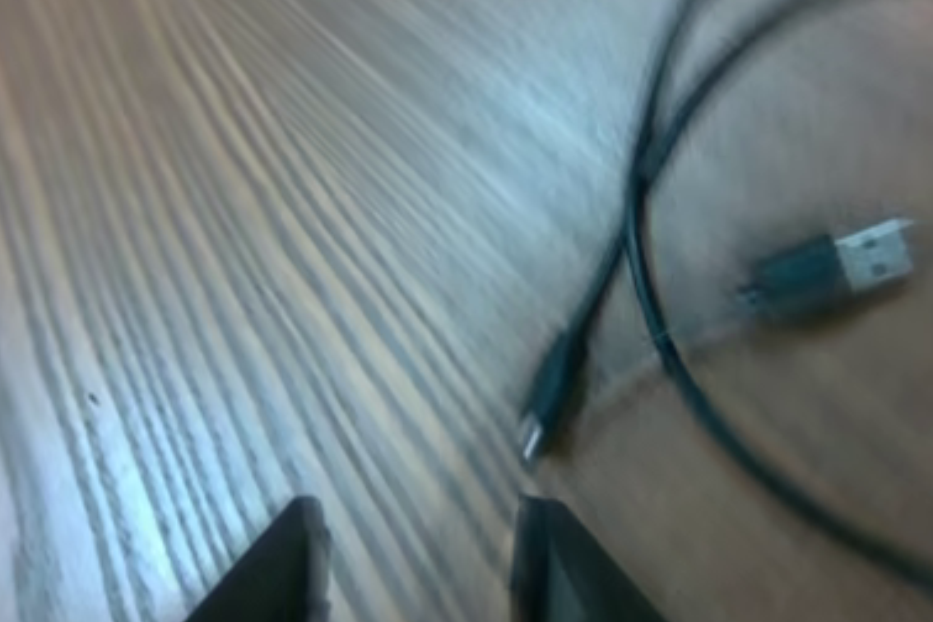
Operator: In the real world, how long is the small plug at (x=830, y=270)? Round it. Answer in a sentence.
Robot: It comes to about 0.03 m.
Operator: Exceeds 0.037 m in width: the small plug at (x=830, y=270)? True or false?
Robot: false
